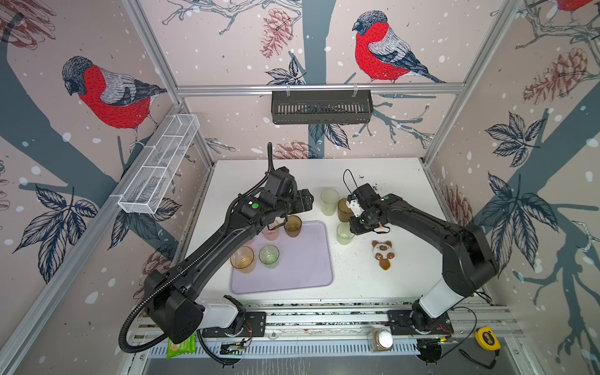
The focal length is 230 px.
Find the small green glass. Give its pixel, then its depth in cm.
(268, 254), 88.5 cm
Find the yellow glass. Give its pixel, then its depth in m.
(242, 258), 0.877 m
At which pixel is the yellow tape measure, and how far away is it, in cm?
(484, 336), 70.2 cm
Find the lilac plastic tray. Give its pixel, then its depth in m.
(305, 260), 0.886 m
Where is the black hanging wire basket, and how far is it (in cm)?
(355, 107), 95.2 cm
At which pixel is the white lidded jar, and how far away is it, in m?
(383, 339), 0.624 m
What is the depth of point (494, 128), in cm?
79.7
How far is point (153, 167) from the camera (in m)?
0.773
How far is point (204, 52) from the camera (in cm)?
86.3
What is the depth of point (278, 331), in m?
0.732
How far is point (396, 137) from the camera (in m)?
1.168
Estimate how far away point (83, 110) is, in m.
0.591
